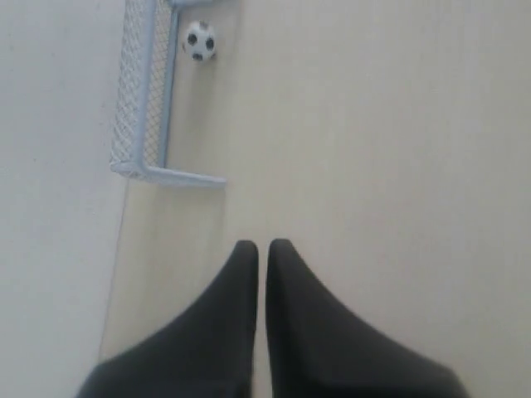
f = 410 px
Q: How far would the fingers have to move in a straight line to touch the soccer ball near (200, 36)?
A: I estimate 38.7 cm.
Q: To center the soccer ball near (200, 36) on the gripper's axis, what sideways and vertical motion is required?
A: You'd move 7.1 cm to the left and 6.2 cm up.
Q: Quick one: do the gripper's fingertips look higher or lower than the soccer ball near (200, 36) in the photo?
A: The gripper's fingertips are lower in the photo.
